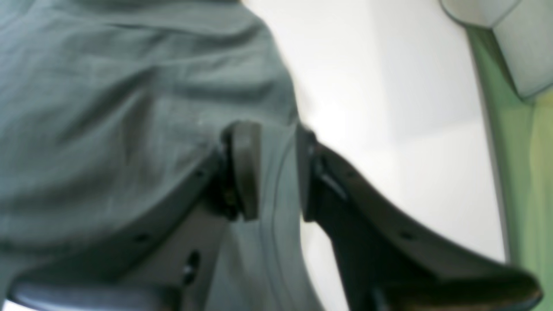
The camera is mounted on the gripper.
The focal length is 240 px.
deeper of the surface at 27,211 and the surface at 89,80: the surface at 89,80
the surface at 102,141 observed depth: 17.6 centimetres
the surface at 454,266 distance from the surface at 102,141: 21.3 centimetres
depth of the surface at 329,18: 25.6 centimetres
the surface at 430,135 depth (from camera): 23.0 centimetres
